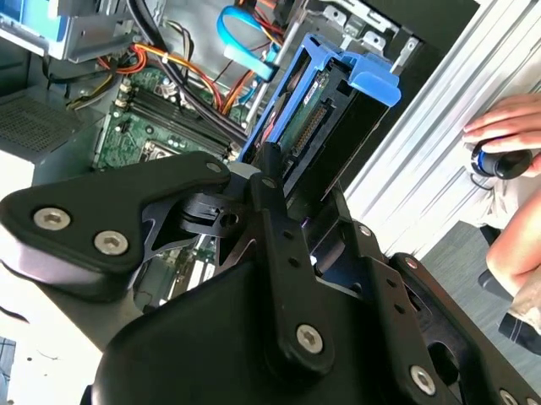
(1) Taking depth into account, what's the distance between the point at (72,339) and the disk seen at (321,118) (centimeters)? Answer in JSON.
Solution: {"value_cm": 10.8}
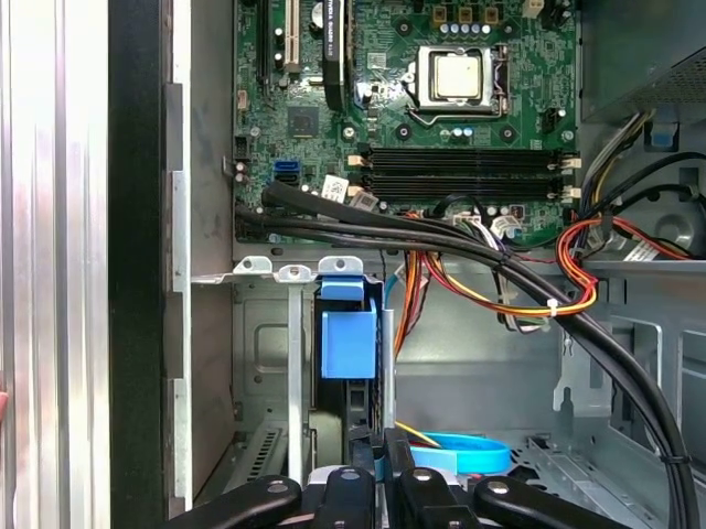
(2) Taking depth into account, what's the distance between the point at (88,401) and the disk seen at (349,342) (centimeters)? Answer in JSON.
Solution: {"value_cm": 26.3}
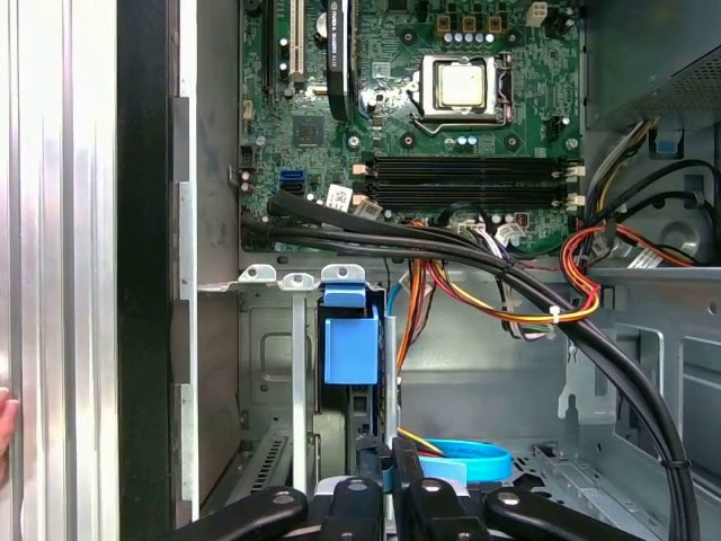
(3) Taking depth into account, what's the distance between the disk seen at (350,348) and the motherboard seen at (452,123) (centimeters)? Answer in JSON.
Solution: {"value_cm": 20.9}
